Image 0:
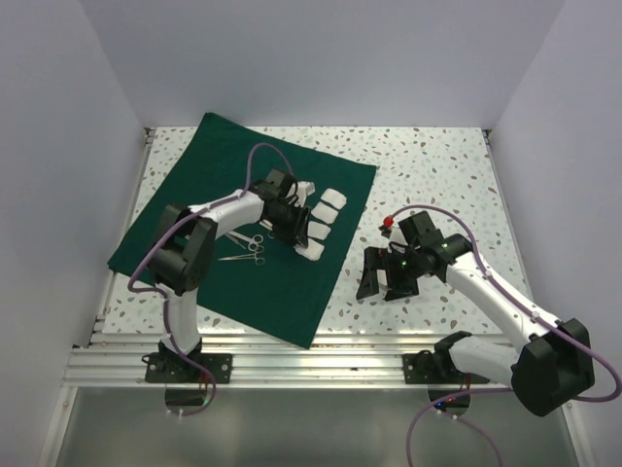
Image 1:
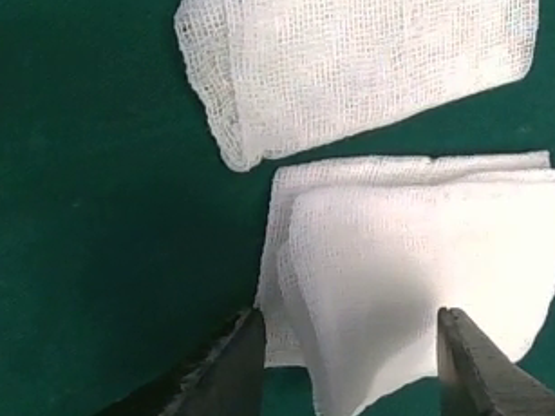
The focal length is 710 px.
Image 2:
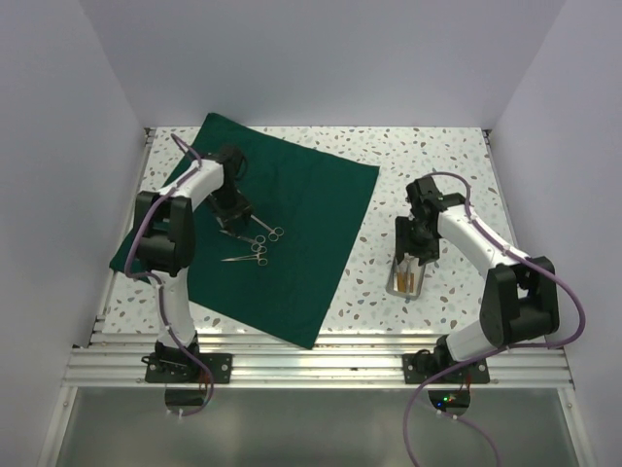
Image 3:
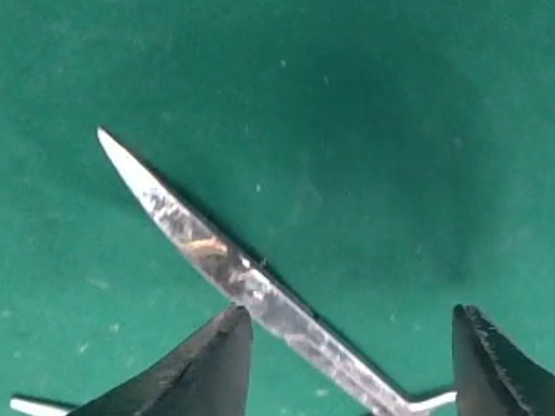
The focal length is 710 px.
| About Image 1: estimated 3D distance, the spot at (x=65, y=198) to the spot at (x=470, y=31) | 0.083 m |
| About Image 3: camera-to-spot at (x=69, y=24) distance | 0.125 m |
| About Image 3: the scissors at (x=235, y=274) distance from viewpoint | 0.159 m |
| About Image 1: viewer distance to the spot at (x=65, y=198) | 0.132 m |
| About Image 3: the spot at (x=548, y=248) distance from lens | 0.146 m |
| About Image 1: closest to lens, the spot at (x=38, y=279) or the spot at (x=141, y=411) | the spot at (x=141, y=411) |
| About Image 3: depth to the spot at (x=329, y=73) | 0.125 m |
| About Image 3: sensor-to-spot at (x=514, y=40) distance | 0.115 m |
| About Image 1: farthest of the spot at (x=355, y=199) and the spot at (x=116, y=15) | the spot at (x=355, y=199) |
